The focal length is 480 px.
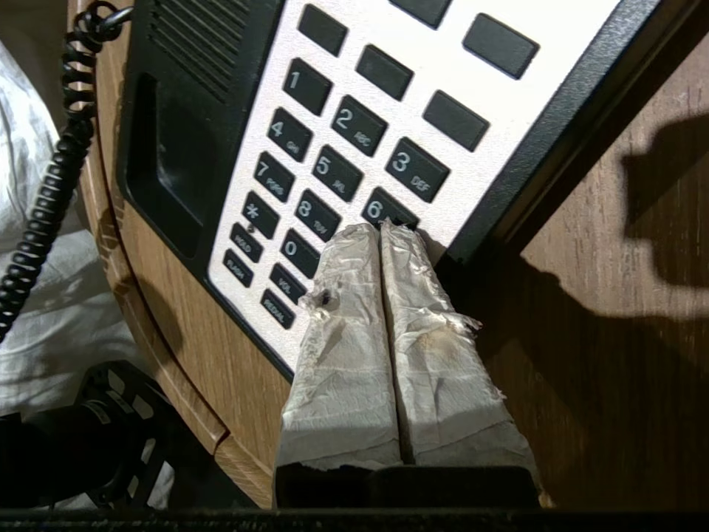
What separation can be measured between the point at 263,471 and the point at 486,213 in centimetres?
19.0

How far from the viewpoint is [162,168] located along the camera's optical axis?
20.7 centimetres

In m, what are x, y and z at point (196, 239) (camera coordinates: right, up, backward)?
(-0.066, 0.011, -0.196)

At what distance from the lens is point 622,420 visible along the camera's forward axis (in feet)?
0.466

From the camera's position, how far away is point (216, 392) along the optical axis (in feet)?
0.825

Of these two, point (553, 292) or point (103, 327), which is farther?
point (103, 327)

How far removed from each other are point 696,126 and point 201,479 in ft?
1.534

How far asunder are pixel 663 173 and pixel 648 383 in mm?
58

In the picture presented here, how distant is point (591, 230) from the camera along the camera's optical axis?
0.137 metres

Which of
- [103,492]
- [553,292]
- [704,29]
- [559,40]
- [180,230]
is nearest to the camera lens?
[559,40]

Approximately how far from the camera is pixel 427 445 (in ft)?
0.255

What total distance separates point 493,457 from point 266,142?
10.8cm

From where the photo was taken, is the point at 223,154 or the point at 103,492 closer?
the point at 223,154

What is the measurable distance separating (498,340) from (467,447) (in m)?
0.087

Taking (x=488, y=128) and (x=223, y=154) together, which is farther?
(x=223, y=154)

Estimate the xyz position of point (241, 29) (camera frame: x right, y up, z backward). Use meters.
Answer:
(-0.033, 0.069, -0.137)

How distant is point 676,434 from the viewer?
0.441ft

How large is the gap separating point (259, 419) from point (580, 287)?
0.535ft

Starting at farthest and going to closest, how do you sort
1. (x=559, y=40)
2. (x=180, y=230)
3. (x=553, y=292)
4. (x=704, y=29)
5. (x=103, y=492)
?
(x=103, y=492)
(x=180, y=230)
(x=553, y=292)
(x=704, y=29)
(x=559, y=40)

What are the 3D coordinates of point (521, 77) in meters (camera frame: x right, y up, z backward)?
(0.033, 0.037, -0.096)

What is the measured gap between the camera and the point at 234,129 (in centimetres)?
15.0

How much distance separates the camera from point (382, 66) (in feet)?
0.370

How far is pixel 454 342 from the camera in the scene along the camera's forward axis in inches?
3.65
